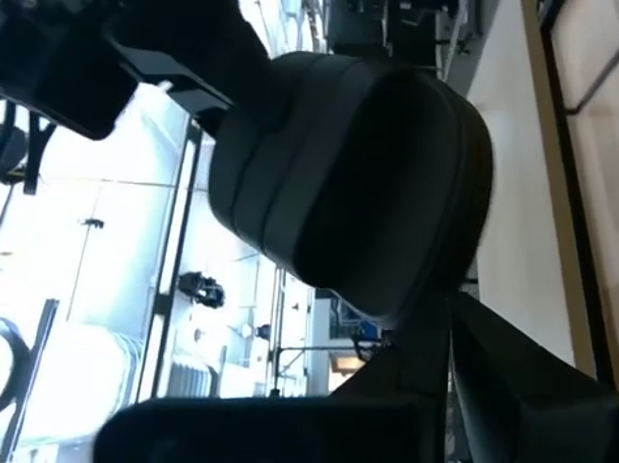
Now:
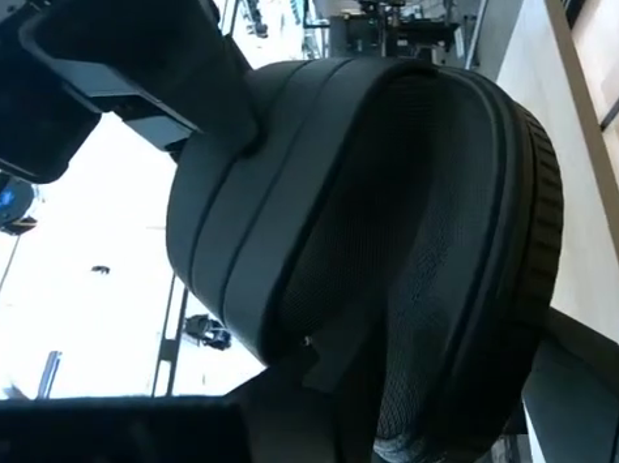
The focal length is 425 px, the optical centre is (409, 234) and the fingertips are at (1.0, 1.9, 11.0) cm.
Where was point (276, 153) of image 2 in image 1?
[297, 130]
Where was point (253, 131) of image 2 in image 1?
[281, 112]
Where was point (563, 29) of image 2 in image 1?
[534, 30]
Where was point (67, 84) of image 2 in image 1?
[126, 62]
